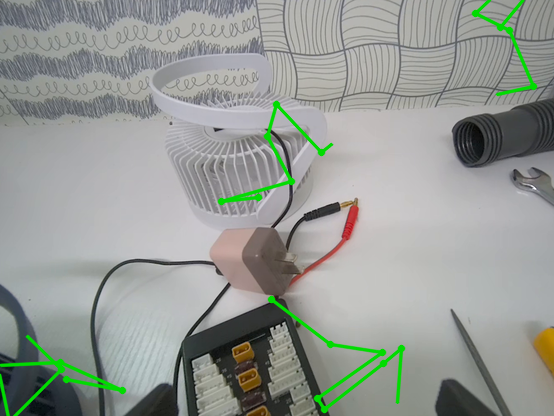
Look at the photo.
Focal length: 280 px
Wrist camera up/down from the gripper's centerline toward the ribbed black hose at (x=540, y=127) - Up.
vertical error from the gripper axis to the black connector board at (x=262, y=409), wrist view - Down: 2 inches.
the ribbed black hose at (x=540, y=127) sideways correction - Right: 9 inches.
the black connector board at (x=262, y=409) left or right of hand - Left.
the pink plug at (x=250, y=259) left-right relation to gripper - Left.
